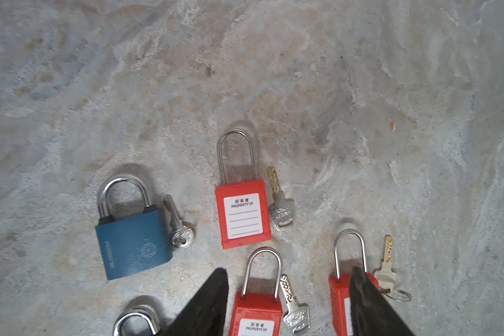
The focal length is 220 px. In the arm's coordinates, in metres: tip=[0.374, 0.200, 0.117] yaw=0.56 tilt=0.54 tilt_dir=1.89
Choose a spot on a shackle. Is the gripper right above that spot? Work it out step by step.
Shackle: pixel (262, 249)
Where the gripper would land: (266, 228)
Offset right in the image ≈ -0.002 m
Offset up in the image ≈ -0.019 m
Image right, in the arm's axes = (cos(yaw), sin(yaw)) = (cos(0.56), sin(0.56)) = (0.847, 0.531)
Image up, in the arm's axes = (-sin(yaw), cos(yaw)) = (-0.531, 0.847)
Move = offset right × image right + offset up × image up = -0.002 × (0.847, 0.531) + (-0.019) × (-0.531, 0.847) = (0.008, -0.017) m
New position = tip + move = (0.374, 0.200) + (0.008, -0.017) = (0.382, 0.183) m
Length of the move = √(0.008² + (-0.017)²) = 0.019 m
Lined up (within 0.02 m)? 0.019 < 0.02, so yes
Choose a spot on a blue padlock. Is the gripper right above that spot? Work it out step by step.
Blue padlock: pixel (134, 242)
Where the gripper would land: (266, 228)
Offset right in the image ≈ -0.097 m
Offset up in the image ≈ -0.006 m
Image right, in the arm's axes = (cos(yaw), sin(yaw)) = (cos(0.56), sin(0.56)) = (0.847, 0.531)
Image up, in the arm's axes = (-sin(yaw), cos(yaw)) = (-0.531, 0.847)
Move = offset right × image right + offset up × image up = -0.097 × (0.847, 0.531) + (-0.006) × (-0.531, 0.847) = (-0.079, -0.057) m
New position = tip + move = (0.374, 0.200) + (-0.079, -0.057) = (0.295, 0.143) m
Length of the move = √((-0.079)² + (-0.057)²) = 0.097 m
Lined up (within 0.02 m)? 0.097 ≥ 0.02, so no
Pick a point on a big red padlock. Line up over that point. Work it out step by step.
Big red padlock: pixel (340, 297)
Where the gripper would land: (266, 228)
Offset right in the image ≈ 0.064 m
Offset up in the image ≈ -0.058 m
Image right, in the arm's axes = (cos(yaw), sin(yaw)) = (cos(0.56), sin(0.56)) = (0.847, 0.531)
Image up, in the arm's axes = (-sin(yaw), cos(yaw)) = (-0.531, 0.847)
Move = offset right × image right + offset up × image up = 0.064 × (0.847, 0.531) + (-0.058) × (-0.531, 0.847) = (0.085, -0.015) m
New position = tip + move = (0.374, 0.200) + (0.085, -0.015) = (0.459, 0.185) m
Length of the move = √(0.085² + (-0.015)²) = 0.086 m
Lined up before the move (within 0.02 m)? 0.086 ≥ 0.02, so no
